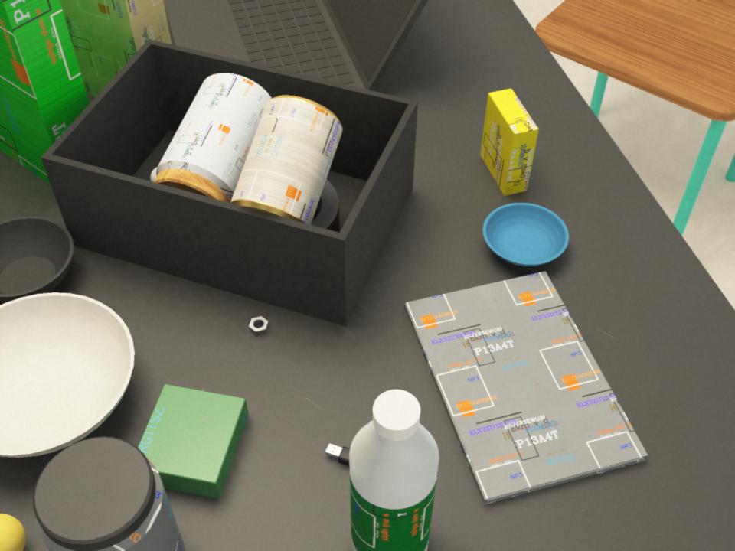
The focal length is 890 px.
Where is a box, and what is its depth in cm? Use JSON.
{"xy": [194, 438], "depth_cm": 73.4}
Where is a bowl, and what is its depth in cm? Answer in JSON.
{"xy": [32, 256], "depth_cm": 89.7}
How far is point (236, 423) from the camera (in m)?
0.745
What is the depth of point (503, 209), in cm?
92.1
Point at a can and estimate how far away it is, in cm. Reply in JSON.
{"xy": [289, 159], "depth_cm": 77.6}
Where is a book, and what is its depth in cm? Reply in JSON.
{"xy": [521, 387], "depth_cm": 79.0}
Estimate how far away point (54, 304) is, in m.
0.812
